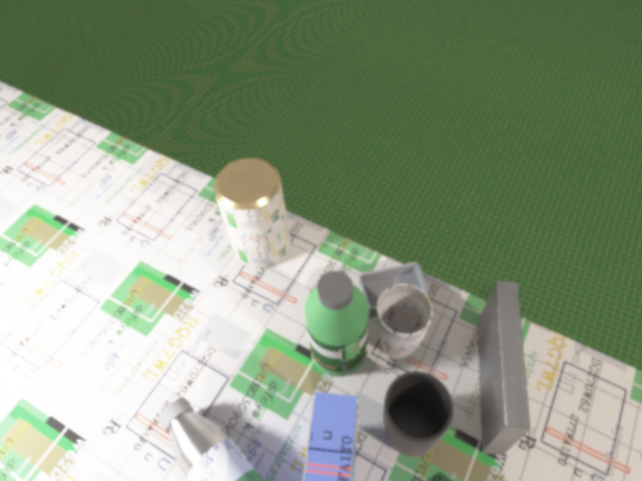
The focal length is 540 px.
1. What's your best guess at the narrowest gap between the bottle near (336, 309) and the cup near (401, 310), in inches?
0.3
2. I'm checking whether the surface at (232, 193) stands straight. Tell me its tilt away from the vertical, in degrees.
89
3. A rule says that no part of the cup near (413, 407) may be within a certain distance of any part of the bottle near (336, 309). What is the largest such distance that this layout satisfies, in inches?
1.8
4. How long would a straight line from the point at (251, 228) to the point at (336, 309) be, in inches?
5.7
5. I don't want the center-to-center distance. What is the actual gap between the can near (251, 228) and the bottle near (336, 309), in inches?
3.7
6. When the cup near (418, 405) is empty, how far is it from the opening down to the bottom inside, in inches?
2.8
